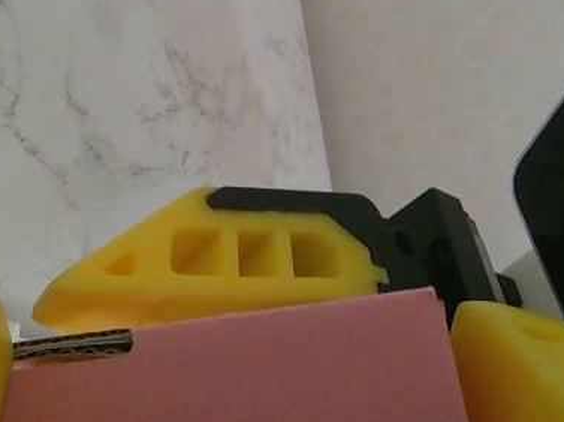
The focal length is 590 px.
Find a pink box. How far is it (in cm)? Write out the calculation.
Position in the image: (325, 404)
Opposite edges: (6, 400), (461, 400)
Span in the image = 461 - 6 = 455 px
Actual span ≈ 6.2 cm
Depth = focal length × actual span / span in the image = 590 × 6.2 / 455 = 8.0 cm
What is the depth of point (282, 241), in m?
0.120
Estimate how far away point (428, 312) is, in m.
0.080
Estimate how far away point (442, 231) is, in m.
0.136
